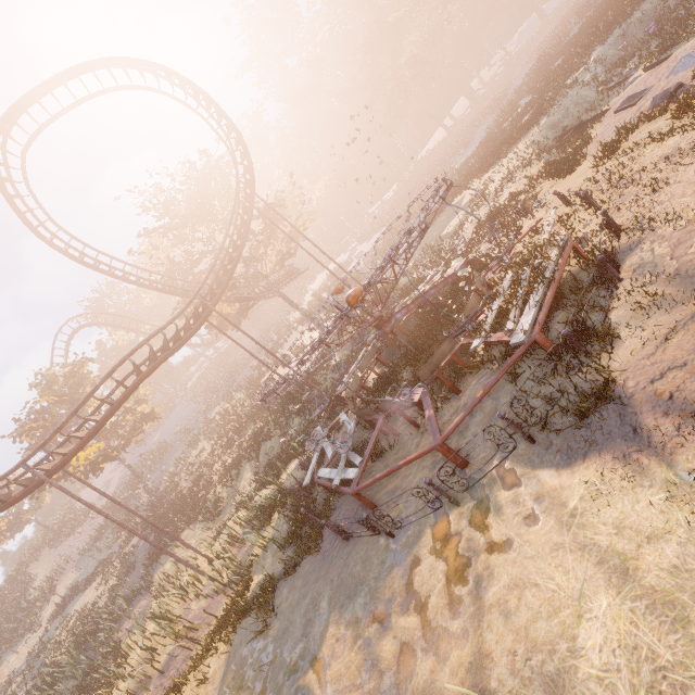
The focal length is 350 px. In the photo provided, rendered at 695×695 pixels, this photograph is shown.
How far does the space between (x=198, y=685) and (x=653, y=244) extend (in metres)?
17.2

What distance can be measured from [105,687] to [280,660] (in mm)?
13255

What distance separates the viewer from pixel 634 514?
4.42 m

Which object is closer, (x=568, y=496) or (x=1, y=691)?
(x=568, y=496)

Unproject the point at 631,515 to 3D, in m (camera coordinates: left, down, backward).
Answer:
(-3.63, 2.14, -4.44)

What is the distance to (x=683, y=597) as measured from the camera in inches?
142

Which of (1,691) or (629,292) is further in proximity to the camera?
(1,691)

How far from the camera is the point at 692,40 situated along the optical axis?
1323 centimetres

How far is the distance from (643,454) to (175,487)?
123 feet

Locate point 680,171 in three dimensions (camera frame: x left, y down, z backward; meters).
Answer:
(-7.74, -4.10, -8.08)

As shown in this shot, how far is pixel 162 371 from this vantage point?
6319cm

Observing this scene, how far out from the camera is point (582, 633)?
13.5 feet

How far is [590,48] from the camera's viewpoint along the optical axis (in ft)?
71.2

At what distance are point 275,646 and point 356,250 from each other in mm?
50775

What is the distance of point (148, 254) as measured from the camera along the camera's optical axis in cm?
2861

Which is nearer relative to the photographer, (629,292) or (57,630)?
(629,292)

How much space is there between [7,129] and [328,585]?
1044 inches

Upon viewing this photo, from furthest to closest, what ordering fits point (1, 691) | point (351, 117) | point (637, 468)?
point (1, 691)
point (351, 117)
point (637, 468)

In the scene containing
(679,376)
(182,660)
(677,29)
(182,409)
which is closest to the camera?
(679,376)

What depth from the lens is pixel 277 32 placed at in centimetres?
5778

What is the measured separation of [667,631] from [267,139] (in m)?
72.2

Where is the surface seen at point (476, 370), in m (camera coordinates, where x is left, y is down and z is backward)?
(-3.56, 0.65, -9.60)

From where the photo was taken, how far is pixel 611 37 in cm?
2005
